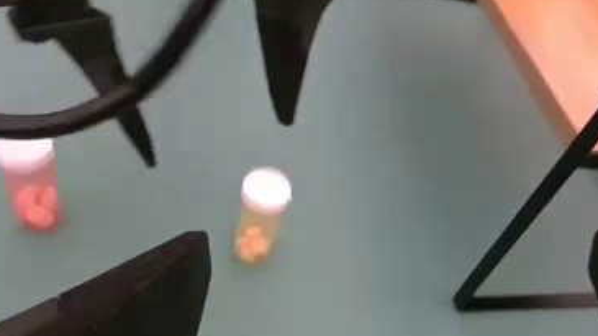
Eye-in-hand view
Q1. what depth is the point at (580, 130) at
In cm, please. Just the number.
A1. 22.7

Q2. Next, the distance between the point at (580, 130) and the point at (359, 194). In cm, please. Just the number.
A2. 17.3

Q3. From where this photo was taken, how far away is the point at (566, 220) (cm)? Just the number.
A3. 40.1

